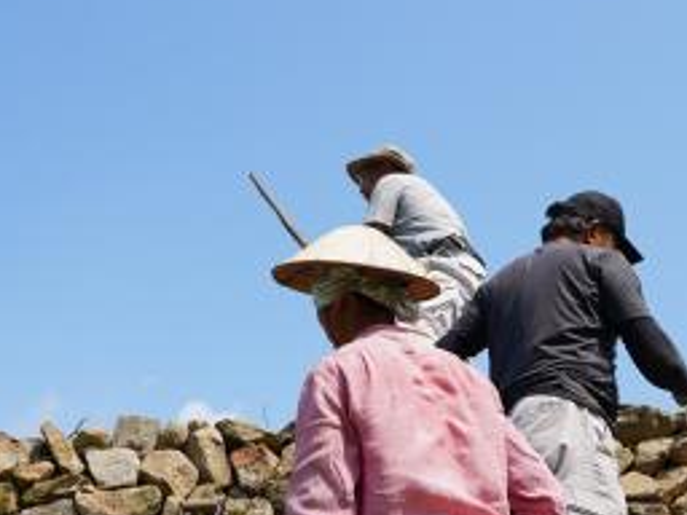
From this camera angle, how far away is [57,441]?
6.18m

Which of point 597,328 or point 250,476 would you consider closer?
point 597,328

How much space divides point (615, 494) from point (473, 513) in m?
1.48

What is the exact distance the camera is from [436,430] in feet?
9.56

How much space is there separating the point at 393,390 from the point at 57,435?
3683 mm

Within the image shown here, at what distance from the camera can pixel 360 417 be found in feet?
9.47

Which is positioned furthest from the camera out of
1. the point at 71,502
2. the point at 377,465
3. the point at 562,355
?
the point at 71,502

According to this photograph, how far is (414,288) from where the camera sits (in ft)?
10.8

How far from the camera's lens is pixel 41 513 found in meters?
5.75

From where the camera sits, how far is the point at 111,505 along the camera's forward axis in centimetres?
582

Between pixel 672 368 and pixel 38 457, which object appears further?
pixel 38 457

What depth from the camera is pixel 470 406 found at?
9.90 ft

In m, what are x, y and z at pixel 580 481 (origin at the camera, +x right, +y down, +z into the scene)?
(0.76, 0.72, 4.09)

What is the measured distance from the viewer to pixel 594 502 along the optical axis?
4.09 meters

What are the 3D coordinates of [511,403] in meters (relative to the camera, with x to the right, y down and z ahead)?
(0.57, 0.50, 4.36)

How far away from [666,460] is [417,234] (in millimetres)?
1798

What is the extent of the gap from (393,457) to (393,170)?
337cm

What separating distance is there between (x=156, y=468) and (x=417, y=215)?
175cm

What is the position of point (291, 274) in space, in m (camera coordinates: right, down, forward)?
(-0.14, 0.05, 3.35)

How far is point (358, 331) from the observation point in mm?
3212

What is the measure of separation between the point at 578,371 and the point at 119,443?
2794 mm

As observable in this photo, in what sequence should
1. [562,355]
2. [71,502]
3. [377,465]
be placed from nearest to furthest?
1. [377,465]
2. [562,355]
3. [71,502]

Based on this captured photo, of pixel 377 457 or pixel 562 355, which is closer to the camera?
pixel 377 457
